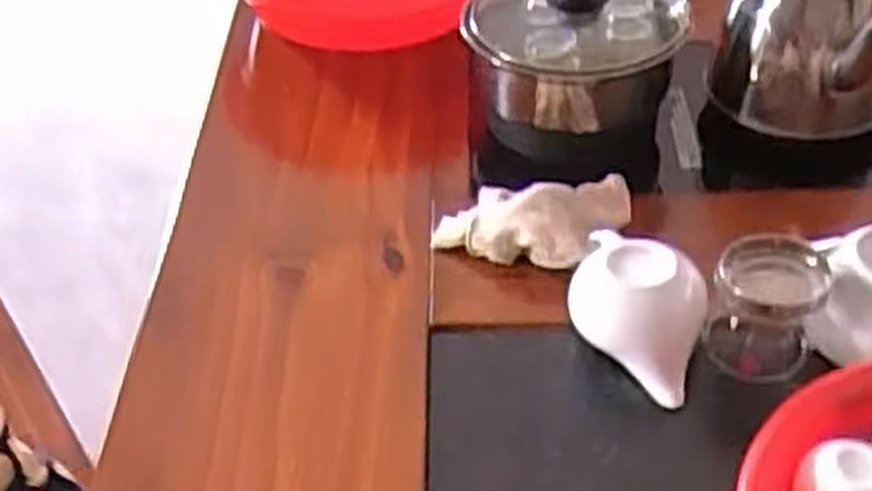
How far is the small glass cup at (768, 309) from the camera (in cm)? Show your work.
Edge pixels: (768, 233), (768, 384)
Real span ≈ 8.9 cm
Apparent span = 384 - 233 = 151 px
Focal length ≈ 1040 px
Distance = focal length * real span / apparent span = 1040 * 8.9 / 151 = 61.3 cm
